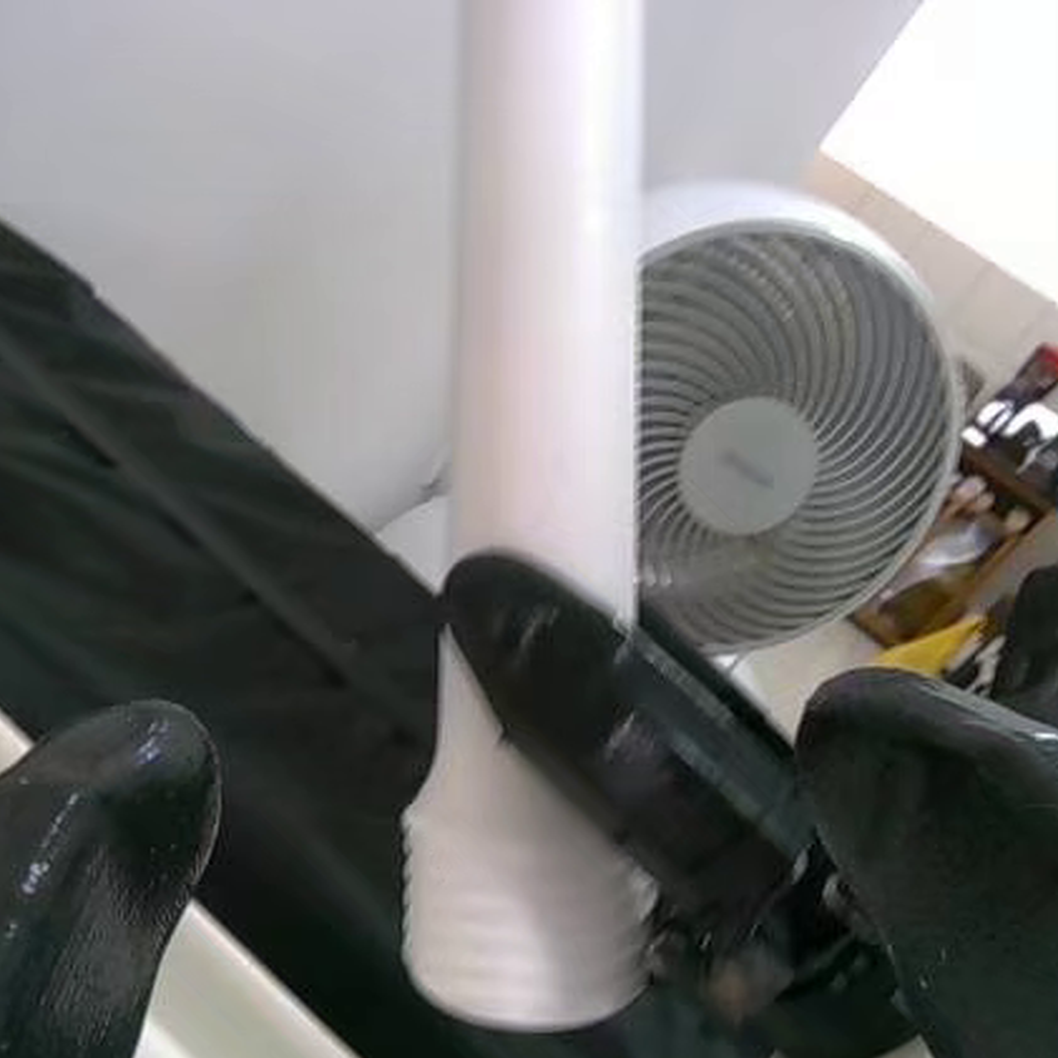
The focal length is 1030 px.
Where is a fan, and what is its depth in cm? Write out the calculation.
Location: (800, 388)
Edges: (800, 197), (800, 632)
Apparent span = 632 − 197 = 435 px
Real span ≈ 24.8 cm
Distance from the camera = focal length × real span ÷ apparent span = 1030 × 24.8 ÷ 435 = 58.7 cm
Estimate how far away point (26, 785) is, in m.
0.077
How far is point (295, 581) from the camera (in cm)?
40.8
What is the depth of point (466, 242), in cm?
21.5
